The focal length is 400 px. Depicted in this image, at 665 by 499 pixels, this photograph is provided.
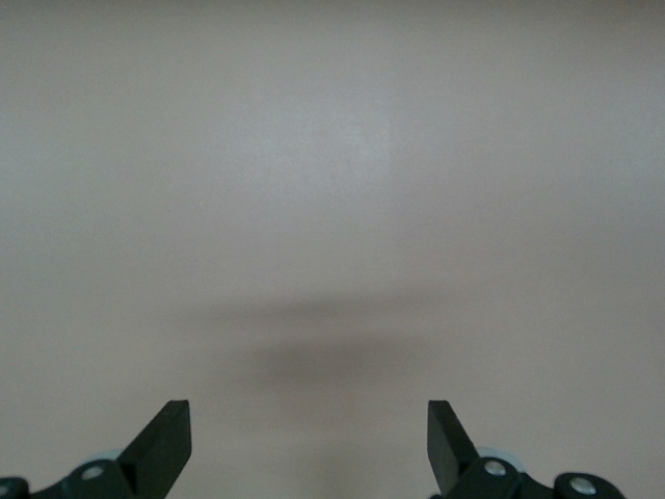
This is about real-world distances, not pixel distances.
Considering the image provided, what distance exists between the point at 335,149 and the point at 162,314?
0.344 meters

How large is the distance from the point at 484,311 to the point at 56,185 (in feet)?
2.095

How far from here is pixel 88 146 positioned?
0.552 m

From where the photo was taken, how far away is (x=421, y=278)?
0.588 meters

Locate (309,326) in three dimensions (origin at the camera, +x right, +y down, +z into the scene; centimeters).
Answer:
(-3.9, 10.7, 59.2)

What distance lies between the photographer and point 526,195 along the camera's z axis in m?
0.578

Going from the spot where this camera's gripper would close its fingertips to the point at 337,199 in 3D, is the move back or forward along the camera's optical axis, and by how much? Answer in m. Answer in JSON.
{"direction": "forward", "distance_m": 0.406}

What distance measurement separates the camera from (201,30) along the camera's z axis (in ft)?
1.763

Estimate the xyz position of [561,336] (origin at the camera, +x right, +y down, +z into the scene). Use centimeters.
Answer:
(34.2, 12.5, 60.6)

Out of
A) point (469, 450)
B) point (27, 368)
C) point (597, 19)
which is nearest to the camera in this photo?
point (469, 450)

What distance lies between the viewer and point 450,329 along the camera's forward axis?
1.966 ft

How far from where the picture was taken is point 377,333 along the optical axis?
59.7 cm

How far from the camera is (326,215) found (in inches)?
22.56

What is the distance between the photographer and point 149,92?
545 millimetres

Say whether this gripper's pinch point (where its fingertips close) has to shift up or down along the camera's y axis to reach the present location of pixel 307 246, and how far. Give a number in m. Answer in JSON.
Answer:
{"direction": "up", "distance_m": 0.072}

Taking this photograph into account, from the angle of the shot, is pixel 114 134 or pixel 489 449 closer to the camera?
pixel 114 134

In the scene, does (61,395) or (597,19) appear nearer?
(597,19)

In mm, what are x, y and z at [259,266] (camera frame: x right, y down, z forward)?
(-110, 18, 579)

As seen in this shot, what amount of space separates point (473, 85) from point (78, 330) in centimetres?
66.4

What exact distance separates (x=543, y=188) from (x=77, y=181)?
661 millimetres

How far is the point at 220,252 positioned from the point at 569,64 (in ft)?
1.826

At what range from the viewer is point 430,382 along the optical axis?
1.996 feet

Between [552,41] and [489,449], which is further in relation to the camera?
[489,449]

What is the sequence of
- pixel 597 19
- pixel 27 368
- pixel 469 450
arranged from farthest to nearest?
pixel 27 368, pixel 597 19, pixel 469 450

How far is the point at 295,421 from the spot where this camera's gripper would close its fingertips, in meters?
0.488

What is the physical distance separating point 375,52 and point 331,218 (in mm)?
235

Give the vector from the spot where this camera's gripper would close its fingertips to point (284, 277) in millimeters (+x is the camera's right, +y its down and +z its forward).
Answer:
(-64, -29, 418)
